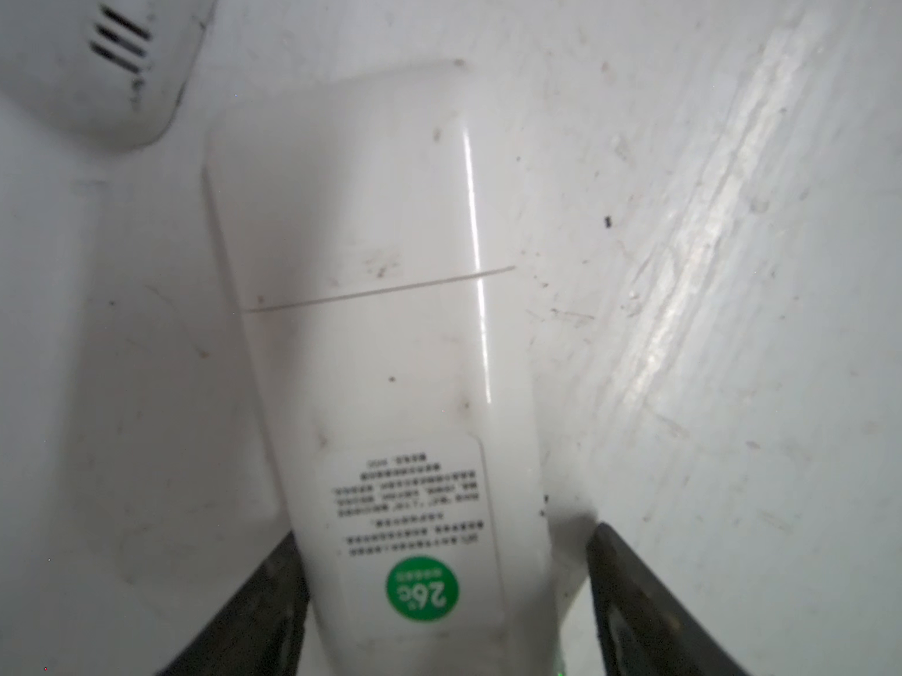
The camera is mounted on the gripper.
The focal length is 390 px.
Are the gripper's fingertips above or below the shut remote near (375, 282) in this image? below
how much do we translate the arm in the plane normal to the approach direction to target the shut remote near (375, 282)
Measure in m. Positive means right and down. -0.012, -0.061
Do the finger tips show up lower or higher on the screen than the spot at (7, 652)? higher
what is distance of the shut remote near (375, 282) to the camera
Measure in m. 0.072
